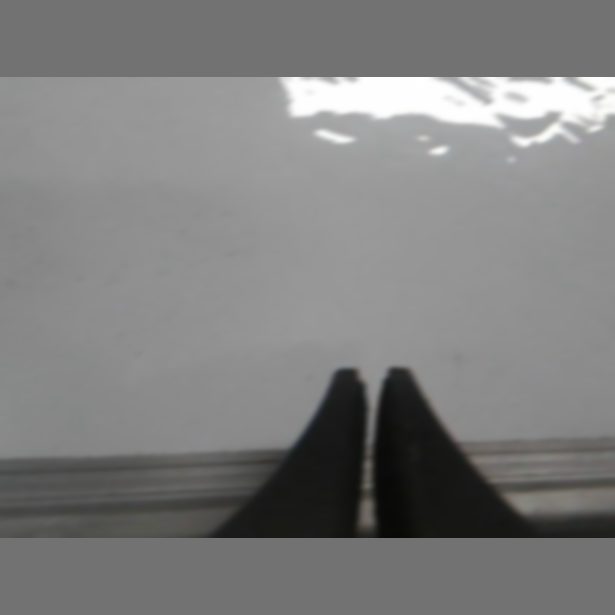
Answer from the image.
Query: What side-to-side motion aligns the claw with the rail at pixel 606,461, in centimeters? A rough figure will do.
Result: right: 6
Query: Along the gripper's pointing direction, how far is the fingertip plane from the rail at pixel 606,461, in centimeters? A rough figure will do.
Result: 3
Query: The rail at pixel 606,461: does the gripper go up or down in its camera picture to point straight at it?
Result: down
